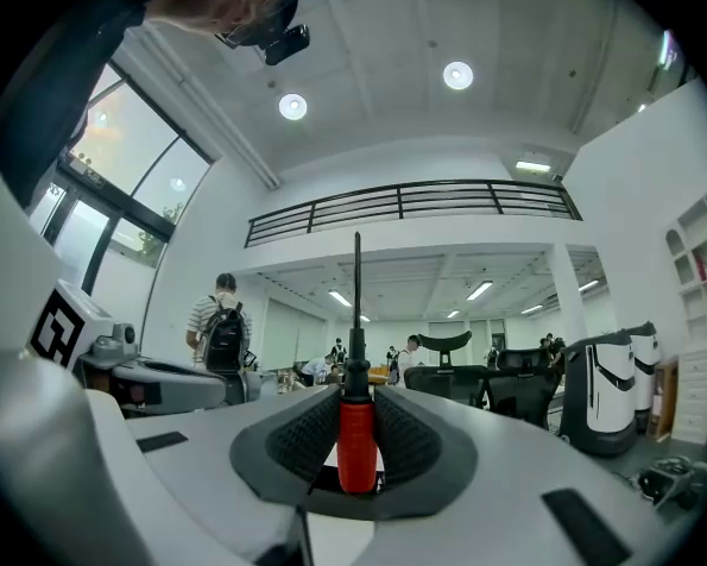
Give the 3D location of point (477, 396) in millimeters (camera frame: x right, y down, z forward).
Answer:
(765, 695, 843)

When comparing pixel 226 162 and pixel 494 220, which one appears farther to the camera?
pixel 226 162

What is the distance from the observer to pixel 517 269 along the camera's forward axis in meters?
2.849

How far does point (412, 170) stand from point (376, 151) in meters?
0.940

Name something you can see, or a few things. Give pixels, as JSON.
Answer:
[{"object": "screwdriver", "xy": [354, 416]}]

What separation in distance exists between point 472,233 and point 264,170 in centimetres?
428.5

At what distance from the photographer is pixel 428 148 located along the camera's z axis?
3043 mm

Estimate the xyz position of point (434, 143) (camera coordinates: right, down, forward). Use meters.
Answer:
(1.597, -2.850, 2.934)

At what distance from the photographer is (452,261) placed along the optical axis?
2578 millimetres

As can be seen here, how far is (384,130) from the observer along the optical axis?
2.883 metres

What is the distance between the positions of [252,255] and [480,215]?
12.210 feet

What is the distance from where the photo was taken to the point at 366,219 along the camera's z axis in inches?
110.51

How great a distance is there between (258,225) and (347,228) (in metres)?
2.156

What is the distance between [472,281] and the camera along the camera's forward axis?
353.7cm

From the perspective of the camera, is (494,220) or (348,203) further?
(348,203)

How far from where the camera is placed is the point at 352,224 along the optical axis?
2832mm

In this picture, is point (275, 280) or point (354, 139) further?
point (275, 280)

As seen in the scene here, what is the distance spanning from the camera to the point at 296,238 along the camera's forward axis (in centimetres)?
281.7
